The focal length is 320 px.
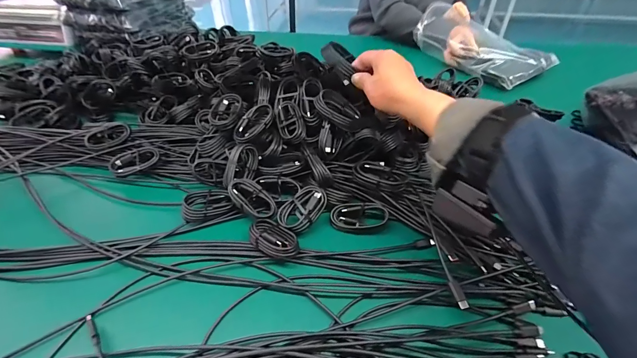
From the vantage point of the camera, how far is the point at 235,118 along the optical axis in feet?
1.667

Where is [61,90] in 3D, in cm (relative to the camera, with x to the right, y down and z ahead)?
(-53.7, -18.5, 65.0)

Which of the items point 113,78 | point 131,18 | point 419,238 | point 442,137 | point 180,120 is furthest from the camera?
point 131,18

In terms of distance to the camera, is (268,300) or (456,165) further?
(268,300)

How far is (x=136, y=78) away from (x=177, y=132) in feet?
0.718

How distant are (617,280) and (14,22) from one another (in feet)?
4.482

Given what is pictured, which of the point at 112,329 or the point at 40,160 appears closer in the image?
the point at 112,329

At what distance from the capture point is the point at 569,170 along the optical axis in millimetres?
232

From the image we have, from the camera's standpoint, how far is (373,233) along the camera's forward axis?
43.7cm

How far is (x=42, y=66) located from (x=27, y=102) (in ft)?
0.531

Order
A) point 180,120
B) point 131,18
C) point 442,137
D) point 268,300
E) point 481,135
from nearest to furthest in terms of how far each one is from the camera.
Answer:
point 481,135 < point 442,137 < point 268,300 < point 180,120 < point 131,18

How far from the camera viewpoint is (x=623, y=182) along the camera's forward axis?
0.687 ft

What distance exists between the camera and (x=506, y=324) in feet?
1.103

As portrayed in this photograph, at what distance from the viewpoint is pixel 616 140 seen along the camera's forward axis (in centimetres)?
54.4

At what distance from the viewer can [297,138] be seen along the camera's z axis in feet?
1.565

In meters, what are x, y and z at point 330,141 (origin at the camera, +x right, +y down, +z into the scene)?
(0.017, -0.057, 0.482)

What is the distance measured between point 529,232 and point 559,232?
0.081 ft

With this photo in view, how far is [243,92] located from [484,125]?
43.6 centimetres

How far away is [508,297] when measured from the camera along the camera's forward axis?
14.14 inches

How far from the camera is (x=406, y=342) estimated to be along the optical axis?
0.312 meters

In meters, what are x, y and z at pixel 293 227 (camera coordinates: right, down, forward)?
(-0.032, 0.062, 0.410)

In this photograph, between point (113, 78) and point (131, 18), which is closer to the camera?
point (113, 78)

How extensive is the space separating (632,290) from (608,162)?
88 mm
